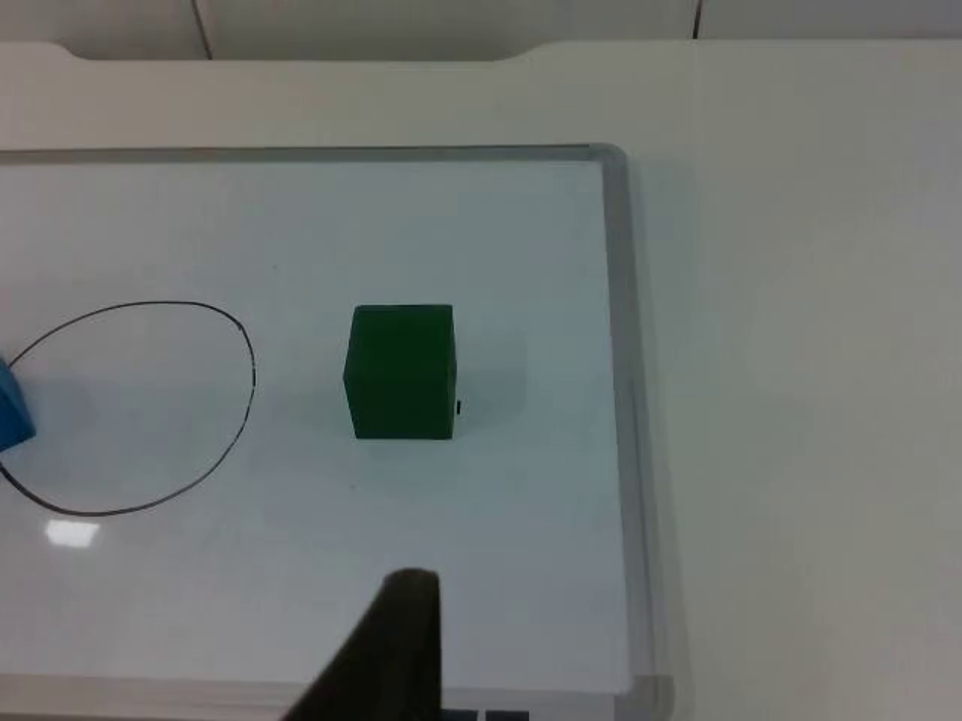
the green cube width (real): 52 mm.
